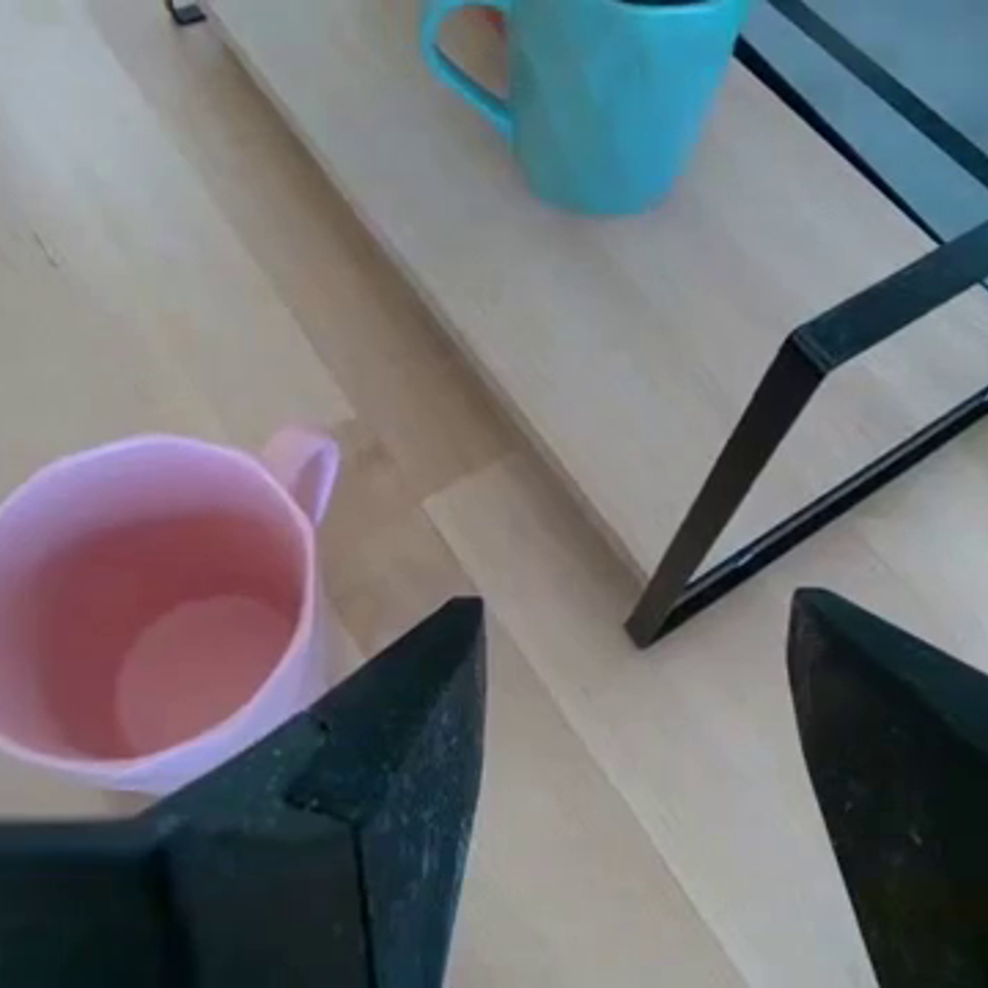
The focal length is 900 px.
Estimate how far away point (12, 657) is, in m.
0.234
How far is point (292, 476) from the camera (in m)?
0.258
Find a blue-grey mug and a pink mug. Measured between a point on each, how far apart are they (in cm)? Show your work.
Blue-grey mug: pixel (616, 64), depth ≈ 30.3 cm
Pink mug: pixel (133, 643), depth ≈ 30.3 cm
Gap across the image ≈ 25.5 cm
Depth gap = 30.3 - 30.3 = 0.0 cm
Total distance = sqrt(gap across the image^2 + depth gap^2) = sqrt(25.5^2 + 0.0^2) = 25.5 cm
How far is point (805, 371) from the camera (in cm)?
17.2
